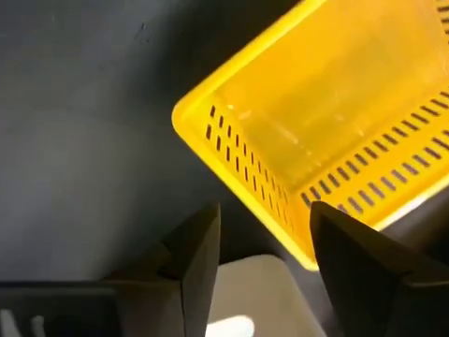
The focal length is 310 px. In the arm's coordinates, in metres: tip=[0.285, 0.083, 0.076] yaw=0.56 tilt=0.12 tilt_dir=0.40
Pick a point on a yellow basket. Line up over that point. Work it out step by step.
Yellow basket: at (382, 90)
Going straight down, the gripper lands at: (252, 161)
Error right in the image ~ 0.083 m
Error up in the image ~ 0.034 m
Image right, in the arm's axes = (cos(yaw), sin(yaw)) = (cos(0.56), sin(0.56)) = (0.847, 0.531)
Image up, in the arm's axes = (-sin(yaw), cos(yaw)) = (-0.531, 0.847)
Move = error right * image right + error up * image up = 0.083 * (0.847, 0.531) + 0.034 * (-0.531, 0.847) = (0.052, 0.073) m
New position = tip + move = (0.285, 0.083) + (0.052, 0.073) = (0.337, 0.156) m
Distance to move = sqrt(0.052**2 + 0.073**2) = 0.090 m
Lined up before the move (within 0.02 m)? 0.090 >= 0.02, so no
